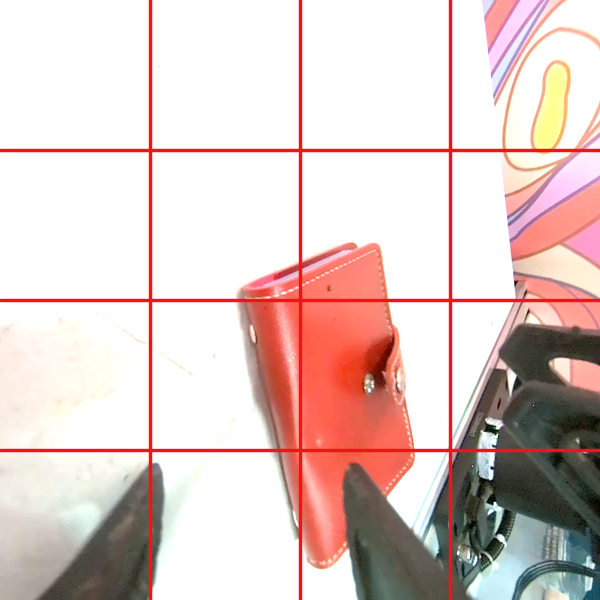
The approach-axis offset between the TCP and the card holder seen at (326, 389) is 35 millimeters.
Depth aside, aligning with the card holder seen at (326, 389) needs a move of 28 millimeters right and 3 millimeters up.
